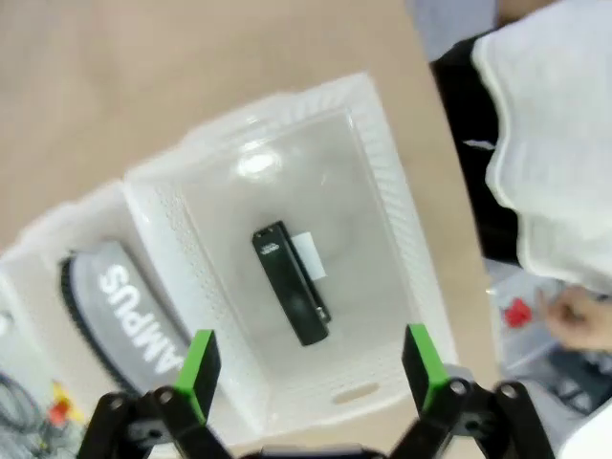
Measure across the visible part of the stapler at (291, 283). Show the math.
Actual size ≈ 12.1 cm
Opposite edges: (263, 228), (320, 339)
Size in pixels = √((320 - 263)² + (339 - 228)²) = 125 px
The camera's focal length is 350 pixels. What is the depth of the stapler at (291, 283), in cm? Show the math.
Distance from the camera = focal length · actual size / size in pixels = 350 · 12.1 / 125 = 33.9 cm
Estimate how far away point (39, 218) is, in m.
0.33
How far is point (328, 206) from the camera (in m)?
0.34
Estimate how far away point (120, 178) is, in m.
0.32
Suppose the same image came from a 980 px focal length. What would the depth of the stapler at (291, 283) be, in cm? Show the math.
Distance from the camera = focal length · actual size / size in pixels = 980 · 12.1 / 125 = 94.9 cm
